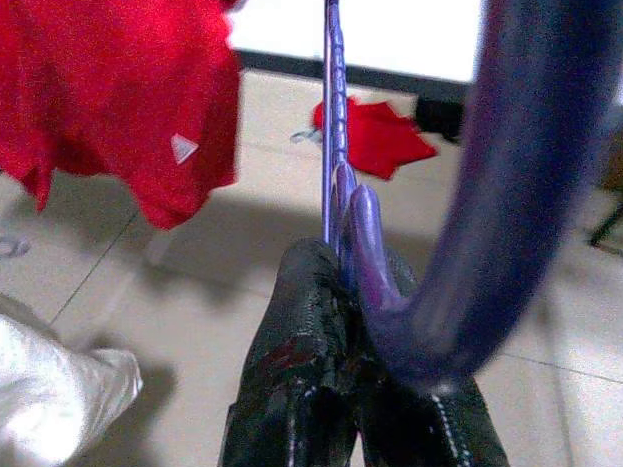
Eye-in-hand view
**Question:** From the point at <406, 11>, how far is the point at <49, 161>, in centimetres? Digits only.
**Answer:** 33.1

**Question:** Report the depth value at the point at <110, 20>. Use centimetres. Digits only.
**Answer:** 27.0

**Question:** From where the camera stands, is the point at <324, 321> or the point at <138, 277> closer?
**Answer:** point at <324, 321>

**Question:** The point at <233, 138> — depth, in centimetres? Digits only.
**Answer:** 35.7

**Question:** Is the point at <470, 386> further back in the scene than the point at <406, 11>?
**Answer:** No

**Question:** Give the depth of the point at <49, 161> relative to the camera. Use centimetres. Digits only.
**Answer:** 36.1

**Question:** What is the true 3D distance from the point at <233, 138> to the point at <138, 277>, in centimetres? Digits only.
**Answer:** 78.9

